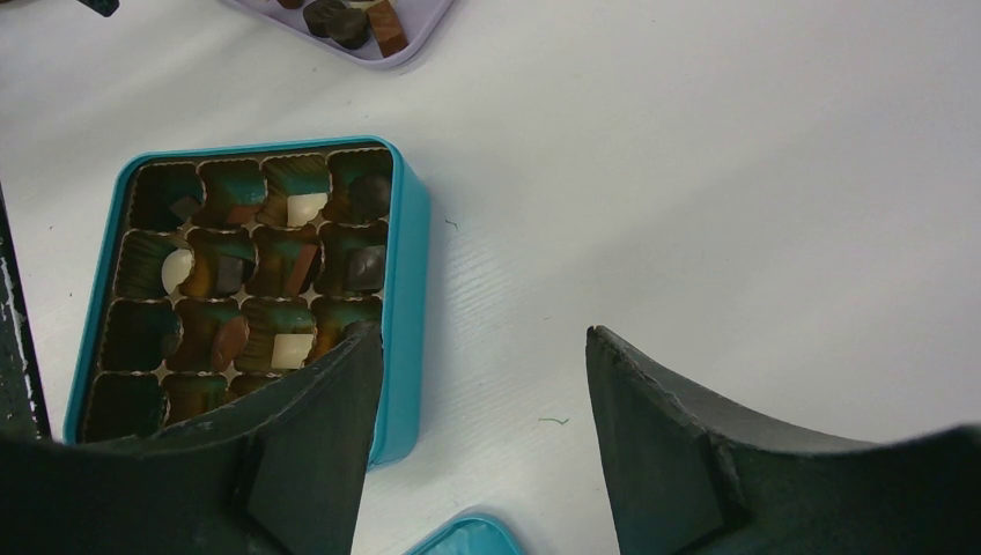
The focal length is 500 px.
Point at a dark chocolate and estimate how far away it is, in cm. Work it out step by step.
Position in the image: (366, 259)
Edge pixels: (363, 291), (367, 247)
Apparent span = sqrt((367 - 363)^2 + (291 - 247)^2) = 44 px
Real span ≈ 2.5 cm
Depth = focal length * real span / apparent span = 500 * 2.5 / 44 = 28.4 cm
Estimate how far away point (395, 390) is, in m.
0.258
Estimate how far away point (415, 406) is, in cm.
28.9
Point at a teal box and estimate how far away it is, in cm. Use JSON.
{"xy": [154, 326], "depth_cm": 29.9}
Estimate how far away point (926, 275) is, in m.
0.269
